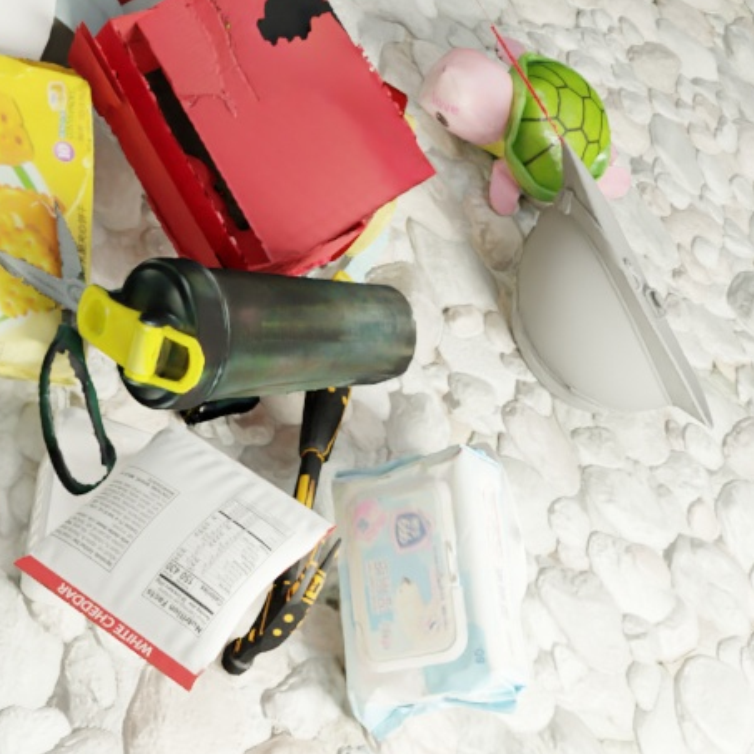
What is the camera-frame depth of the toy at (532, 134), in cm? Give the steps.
Edge pixels: (496, 29), (611, 198)
Real span across the view ≈ 18.7 cm
Apparent span = √((611 − 496)² + (198 − 29)²) = 204 px
Focal length ≈ 1530 px
Distance from the camera = focal length × real span / apparent span = 1530 × 18.7 / 204 = 140.2 cm
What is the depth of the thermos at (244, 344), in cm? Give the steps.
Edge pixels: (122, 369), (415, 328)
Real span across the view ≈ 19.0 cm
Apparent span = √((415 − 122)² + (369 − 328)²) = 296 px
Distance from the camera = focal length × real span / apparent span = 1530 × 19.0 / 296 = 98.2 cm
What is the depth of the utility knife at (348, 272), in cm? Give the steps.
Edge pixels: (374, 215), (372, 384)
Real span across the view ≈ 13.3 cm
Apparent span = √((374 − 372)² + (384 − 215)²) = 169 px
Distance from the camera = focal length × real span / apparent span = 1530 × 13.3 / 169 = 120.4 cm
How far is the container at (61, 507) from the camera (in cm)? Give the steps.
Edge pixels: (141, 427), (38, 618)
Real span across the view ≈ 13.6 cm
Apparent span = √((141 − 38)² + (618 − 427)²) = 217 px
Distance from the camera = focal length × real span / apparent span = 1530 × 13.6 / 217 = 95.9 cm
